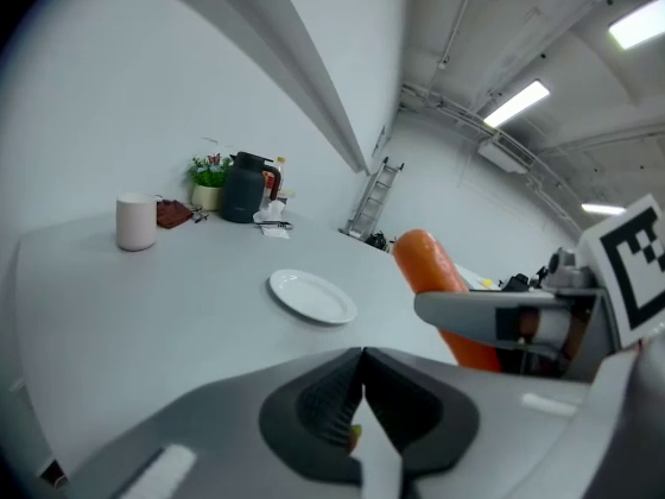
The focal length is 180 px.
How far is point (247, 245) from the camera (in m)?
0.409
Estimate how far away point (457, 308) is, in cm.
10.7
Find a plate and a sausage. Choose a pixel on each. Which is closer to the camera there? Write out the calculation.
Plate: at (312, 298), depth ≈ 31.9 cm
Sausage: at (439, 284), depth ≈ 13.1 cm
Depths: 13.1 < 31.9
Closer to the camera: sausage
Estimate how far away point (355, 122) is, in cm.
127.9
